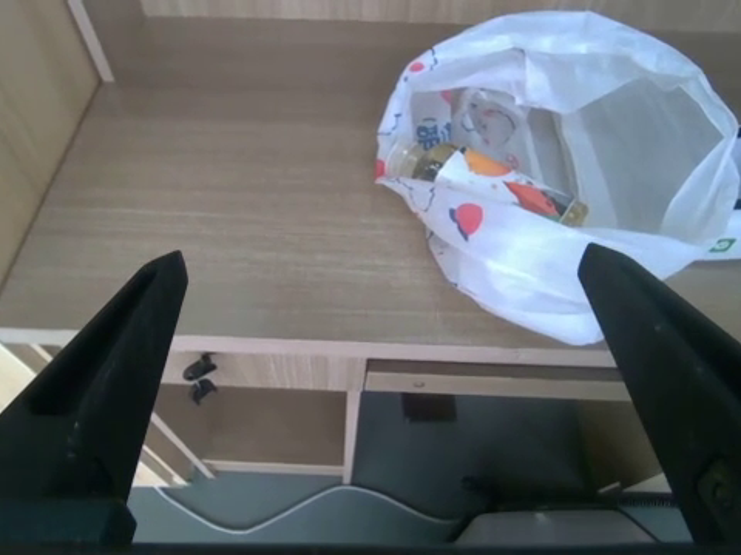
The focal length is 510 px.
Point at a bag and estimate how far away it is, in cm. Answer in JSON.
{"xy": [567, 154], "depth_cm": 50.9}
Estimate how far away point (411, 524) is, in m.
0.993
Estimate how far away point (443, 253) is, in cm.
43.0
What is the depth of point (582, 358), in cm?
41.9
